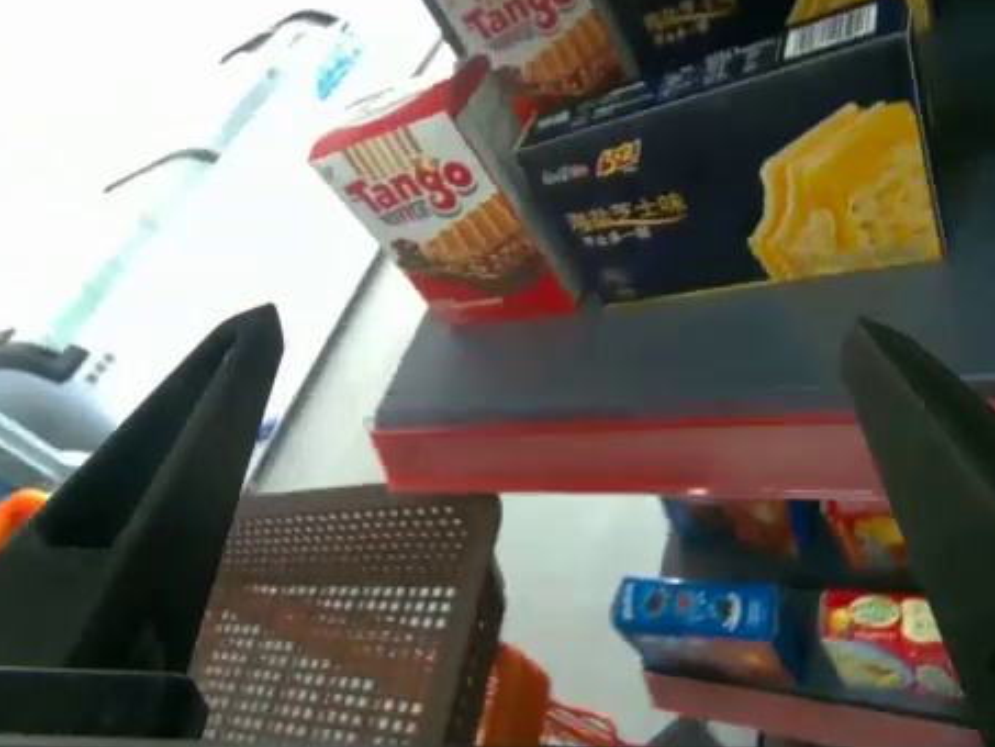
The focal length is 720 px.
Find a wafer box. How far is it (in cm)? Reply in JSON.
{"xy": [418, 168], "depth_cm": 35.9}
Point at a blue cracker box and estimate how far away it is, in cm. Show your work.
Location: (730, 174)
Endpoints: (527, 182), (923, 125)
Apparent size = sqrt((923 - 527)**2 + (182 - 125)**2) = 400 px
Physical size ~ 16.2 cm
Depth = focal length * physical size / apparent size = 720 * 16.2 / 400 = 29.2 cm
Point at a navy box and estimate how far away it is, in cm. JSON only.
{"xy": [686, 16], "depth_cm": 44.7}
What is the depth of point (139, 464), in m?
0.09
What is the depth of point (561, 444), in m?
0.37
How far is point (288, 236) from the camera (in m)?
2.43
